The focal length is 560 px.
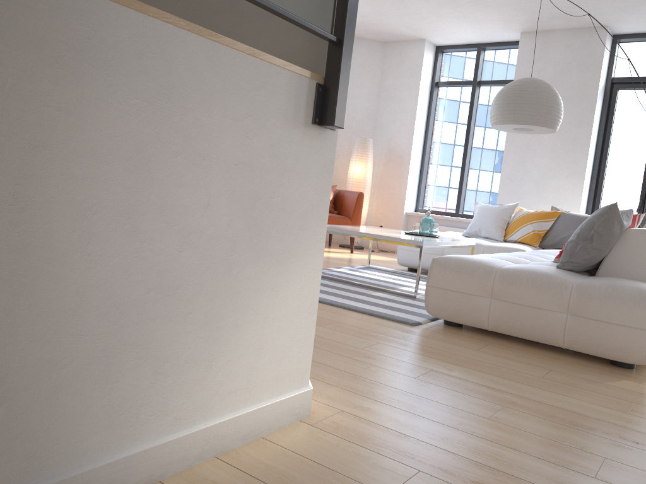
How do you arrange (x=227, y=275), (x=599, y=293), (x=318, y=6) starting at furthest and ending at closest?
(x=599, y=293) > (x=318, y=6) > (x=227, y=275)

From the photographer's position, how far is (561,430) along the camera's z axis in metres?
1.93

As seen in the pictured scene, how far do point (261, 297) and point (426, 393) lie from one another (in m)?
0.94

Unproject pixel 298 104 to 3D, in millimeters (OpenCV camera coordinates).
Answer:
(-69, -382, 1556)

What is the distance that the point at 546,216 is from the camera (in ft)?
18.9

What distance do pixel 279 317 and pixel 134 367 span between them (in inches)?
19.3

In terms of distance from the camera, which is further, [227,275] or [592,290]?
[592,290]

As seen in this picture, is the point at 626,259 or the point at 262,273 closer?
the point at 262,273

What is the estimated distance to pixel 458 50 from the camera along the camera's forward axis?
793cm

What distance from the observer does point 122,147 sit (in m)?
1.13

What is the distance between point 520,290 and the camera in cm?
310

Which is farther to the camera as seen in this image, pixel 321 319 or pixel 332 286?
pixel 332 286

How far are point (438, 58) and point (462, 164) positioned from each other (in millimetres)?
1587

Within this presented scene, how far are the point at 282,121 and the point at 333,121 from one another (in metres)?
0.17

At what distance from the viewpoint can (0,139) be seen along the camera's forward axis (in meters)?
0.94

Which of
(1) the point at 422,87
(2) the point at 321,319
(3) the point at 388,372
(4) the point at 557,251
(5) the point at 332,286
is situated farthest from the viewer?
(1) the point at 422,87

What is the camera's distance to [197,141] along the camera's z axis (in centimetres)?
128

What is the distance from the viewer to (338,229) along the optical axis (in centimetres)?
463

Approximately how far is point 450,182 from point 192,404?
7.10 meters

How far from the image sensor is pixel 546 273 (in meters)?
3.09

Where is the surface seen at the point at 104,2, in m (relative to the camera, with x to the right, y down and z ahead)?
(-0.41, -0.45, 1.06)

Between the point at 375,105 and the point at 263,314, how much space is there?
7.05 m

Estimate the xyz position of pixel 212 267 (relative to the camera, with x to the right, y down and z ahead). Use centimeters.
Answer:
(-27, 6, 138)
